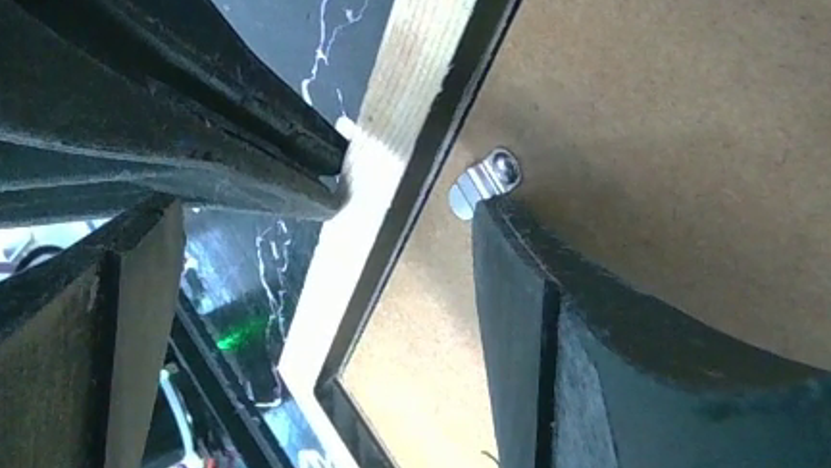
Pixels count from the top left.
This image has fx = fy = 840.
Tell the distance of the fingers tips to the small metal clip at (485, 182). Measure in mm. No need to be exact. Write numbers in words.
twenty-nine millimetres
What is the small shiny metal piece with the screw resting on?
The brown board
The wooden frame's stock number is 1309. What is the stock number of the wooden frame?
1309
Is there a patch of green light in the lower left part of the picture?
Yes, a green glow shows on the dark surface there.
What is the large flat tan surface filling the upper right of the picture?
A brown backing board
